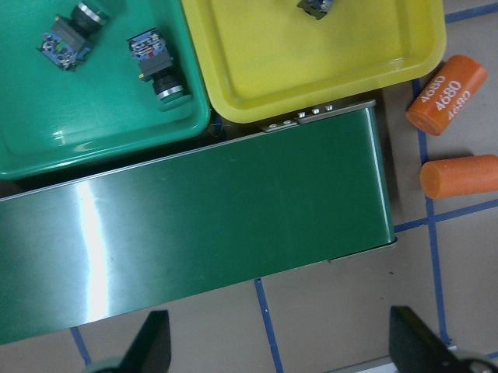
[request] From the fingertips, how would one move along the gripper's axes to arrive at the orange cylinder @ 455,83?
[reply] right: 20.8 centimeters, up: 14.3 centimeters, forward: 24.7 centimeters
